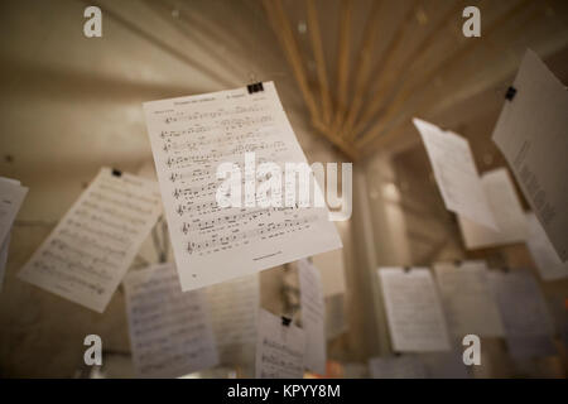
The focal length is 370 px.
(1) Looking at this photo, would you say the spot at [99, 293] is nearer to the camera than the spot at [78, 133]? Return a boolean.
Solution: True
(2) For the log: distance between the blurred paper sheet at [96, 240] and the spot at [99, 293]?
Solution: About 10.6cm.
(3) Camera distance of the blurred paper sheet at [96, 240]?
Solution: About 72.6cm.
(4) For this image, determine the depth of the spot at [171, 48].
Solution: About 96.8cm.
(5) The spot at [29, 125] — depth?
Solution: About 72.8cm.
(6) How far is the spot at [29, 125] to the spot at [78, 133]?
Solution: About 8.8cm.
